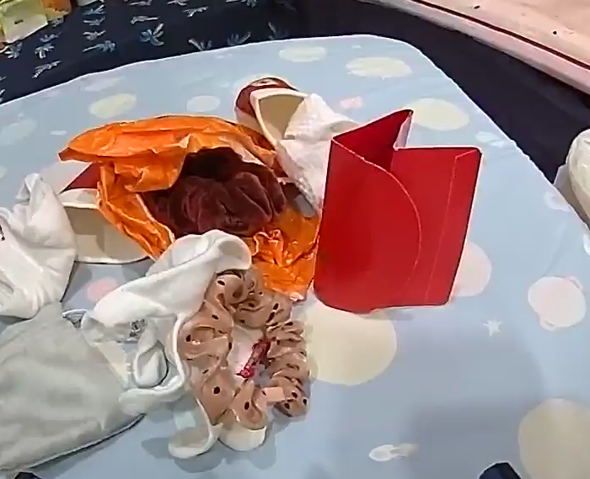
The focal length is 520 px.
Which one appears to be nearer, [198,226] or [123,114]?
[198,226]

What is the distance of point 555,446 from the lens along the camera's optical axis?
19.7 centimetres

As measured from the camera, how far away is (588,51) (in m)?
0.452

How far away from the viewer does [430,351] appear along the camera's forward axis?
0.239 meters

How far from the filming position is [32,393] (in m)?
0.216

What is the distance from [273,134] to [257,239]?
71 mm

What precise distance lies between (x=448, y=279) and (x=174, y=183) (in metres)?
0.145

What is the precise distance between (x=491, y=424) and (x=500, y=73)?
0.601 m

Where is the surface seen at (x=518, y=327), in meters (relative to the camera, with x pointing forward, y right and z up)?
(0.247, 0.116, -0.042)

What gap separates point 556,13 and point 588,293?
1.560 feet

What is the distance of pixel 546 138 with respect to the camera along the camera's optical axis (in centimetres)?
67.6

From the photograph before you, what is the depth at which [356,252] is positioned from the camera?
9.25 inches

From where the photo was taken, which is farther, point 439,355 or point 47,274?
point 47,274

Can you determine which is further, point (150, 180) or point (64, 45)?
point (64, 45)

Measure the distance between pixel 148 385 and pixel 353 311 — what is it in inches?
4.22

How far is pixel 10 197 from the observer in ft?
1.187

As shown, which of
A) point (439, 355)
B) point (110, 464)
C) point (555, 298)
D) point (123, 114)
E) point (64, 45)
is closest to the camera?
point (110, 464)

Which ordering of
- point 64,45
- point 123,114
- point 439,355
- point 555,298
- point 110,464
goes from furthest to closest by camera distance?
point 64,45 → point 123,114 → point 555,298 → point 439,355 → point 110,464

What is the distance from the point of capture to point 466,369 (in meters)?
0.230

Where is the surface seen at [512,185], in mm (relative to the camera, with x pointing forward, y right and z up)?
(334, 148, 41)

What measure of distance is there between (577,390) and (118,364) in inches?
8.97

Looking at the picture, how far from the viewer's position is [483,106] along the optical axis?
0.750m

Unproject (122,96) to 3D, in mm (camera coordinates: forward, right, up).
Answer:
(468, -162, 142)
